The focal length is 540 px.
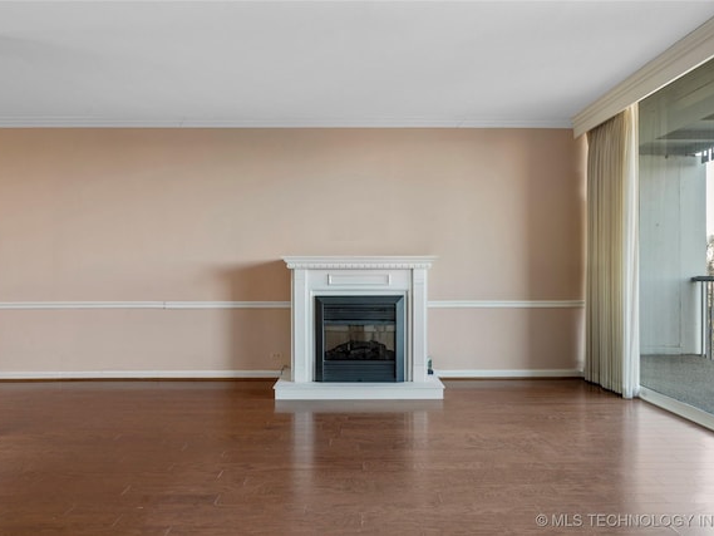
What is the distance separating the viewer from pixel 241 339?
18.4ft

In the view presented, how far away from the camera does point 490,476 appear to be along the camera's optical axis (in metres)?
2.99

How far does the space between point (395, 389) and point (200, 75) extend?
3133 millimetres

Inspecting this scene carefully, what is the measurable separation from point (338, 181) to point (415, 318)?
1.68 metres

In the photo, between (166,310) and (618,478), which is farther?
(166,310)

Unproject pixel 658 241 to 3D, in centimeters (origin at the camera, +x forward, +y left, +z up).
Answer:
(451, -255, 22)

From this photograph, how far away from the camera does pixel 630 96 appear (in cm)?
444

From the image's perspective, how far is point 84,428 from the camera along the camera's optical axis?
13.1 ft

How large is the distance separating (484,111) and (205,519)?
4.37 meters

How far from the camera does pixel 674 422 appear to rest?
13.2ft

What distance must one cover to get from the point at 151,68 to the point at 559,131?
4025 mm

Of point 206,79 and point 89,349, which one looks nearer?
point 206,79

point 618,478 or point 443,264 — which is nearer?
point 618,478

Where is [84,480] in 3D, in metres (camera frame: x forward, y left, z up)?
(3.01, 1.52, -1.18)

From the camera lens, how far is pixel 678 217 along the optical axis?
168 inches

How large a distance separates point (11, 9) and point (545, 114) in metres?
4.52

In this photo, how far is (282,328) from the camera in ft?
18.4

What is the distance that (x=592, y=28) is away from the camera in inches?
135

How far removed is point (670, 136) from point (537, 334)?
2.31 m

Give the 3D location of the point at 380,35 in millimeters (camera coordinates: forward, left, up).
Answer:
(3537, -158, 1535)

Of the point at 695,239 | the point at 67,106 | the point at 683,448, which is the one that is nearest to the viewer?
the point at 683,448

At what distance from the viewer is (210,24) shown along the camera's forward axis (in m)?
3.39

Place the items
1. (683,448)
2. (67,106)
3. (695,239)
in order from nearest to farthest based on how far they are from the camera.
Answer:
1. (683,448)
2. (695,239)
3. (67,106)
